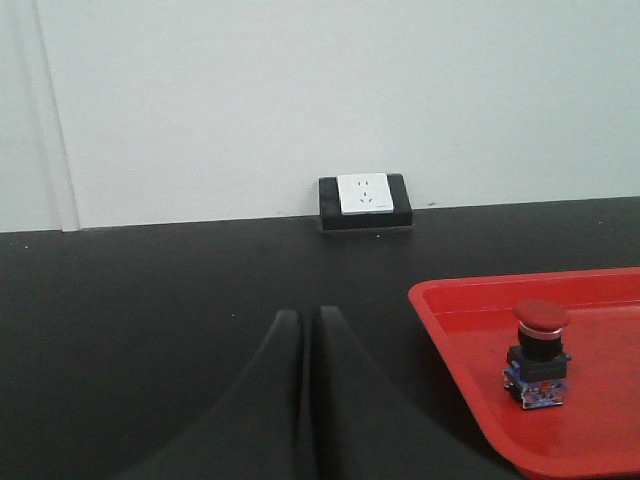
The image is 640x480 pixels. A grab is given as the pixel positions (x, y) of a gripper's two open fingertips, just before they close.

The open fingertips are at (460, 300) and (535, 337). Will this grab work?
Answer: No

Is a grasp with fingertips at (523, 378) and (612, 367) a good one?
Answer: No

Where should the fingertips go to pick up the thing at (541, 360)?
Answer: [[499, 353], [580, 342]]

